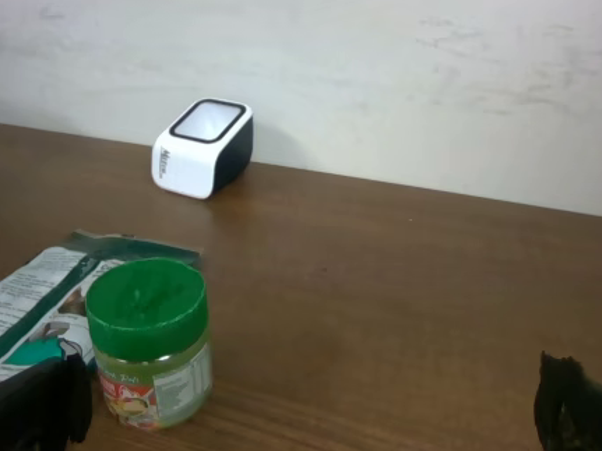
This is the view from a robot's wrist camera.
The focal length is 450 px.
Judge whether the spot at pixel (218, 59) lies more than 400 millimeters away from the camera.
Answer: yes
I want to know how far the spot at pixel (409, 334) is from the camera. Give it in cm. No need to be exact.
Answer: The camera is 36 centimeters from the spot at pixel (409, 334).
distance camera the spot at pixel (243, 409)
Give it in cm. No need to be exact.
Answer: Depth: 29 centimeters.
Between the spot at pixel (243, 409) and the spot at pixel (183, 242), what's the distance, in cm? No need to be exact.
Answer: Roughly 22 centimeters.
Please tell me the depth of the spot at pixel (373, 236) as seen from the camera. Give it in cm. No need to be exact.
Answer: It's 50 centimeters away.
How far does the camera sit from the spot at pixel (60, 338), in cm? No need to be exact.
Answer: Depth: 30 centimeters.
